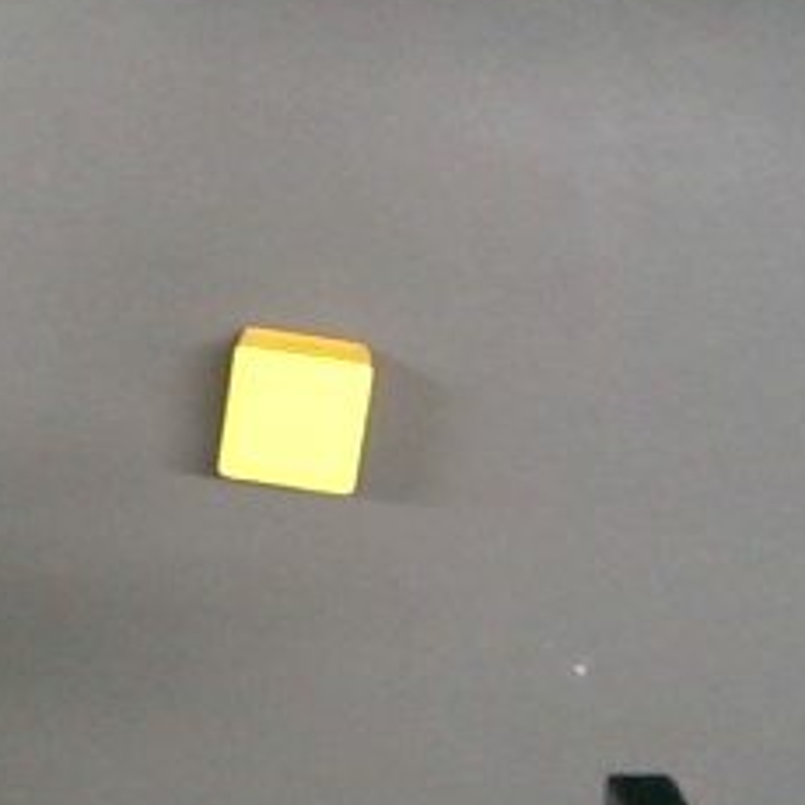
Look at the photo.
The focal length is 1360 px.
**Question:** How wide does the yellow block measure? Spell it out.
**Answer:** Fifty millimetres

